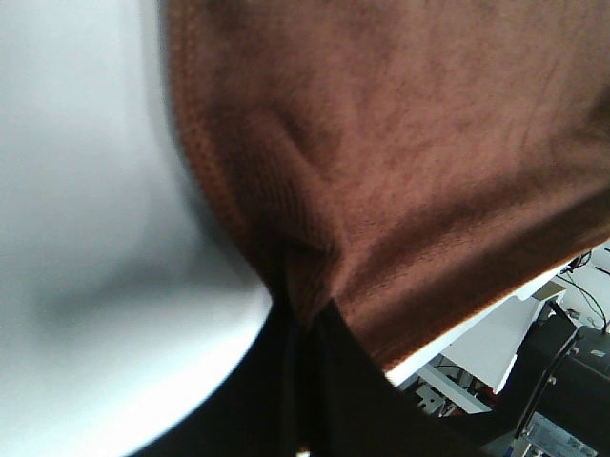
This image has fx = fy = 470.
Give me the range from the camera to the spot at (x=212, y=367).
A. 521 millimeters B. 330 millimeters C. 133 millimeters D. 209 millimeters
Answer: C
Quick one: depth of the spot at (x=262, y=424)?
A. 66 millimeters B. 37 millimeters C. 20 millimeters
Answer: A
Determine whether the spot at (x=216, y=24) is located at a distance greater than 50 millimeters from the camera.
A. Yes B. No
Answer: A
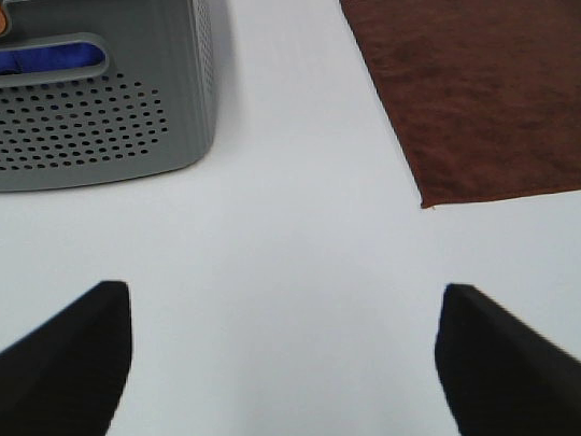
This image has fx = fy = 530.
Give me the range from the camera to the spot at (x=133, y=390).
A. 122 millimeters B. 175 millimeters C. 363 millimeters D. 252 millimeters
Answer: C
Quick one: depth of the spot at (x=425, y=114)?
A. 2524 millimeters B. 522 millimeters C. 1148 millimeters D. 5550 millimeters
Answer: B
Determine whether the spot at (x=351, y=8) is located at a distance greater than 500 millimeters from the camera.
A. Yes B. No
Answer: A
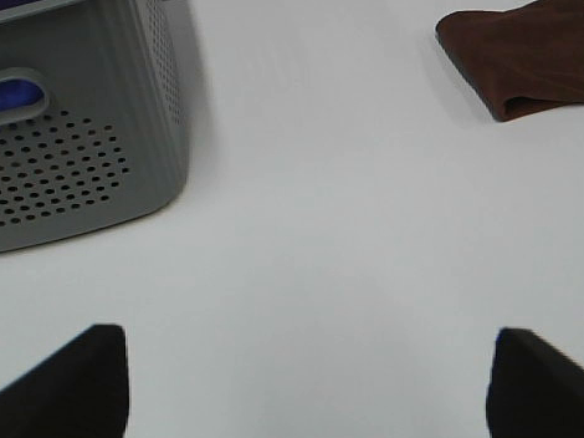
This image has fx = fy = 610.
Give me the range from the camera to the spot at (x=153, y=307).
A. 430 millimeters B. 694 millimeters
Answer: A
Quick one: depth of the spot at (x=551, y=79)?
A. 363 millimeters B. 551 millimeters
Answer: B
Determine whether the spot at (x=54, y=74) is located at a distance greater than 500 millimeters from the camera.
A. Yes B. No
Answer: B
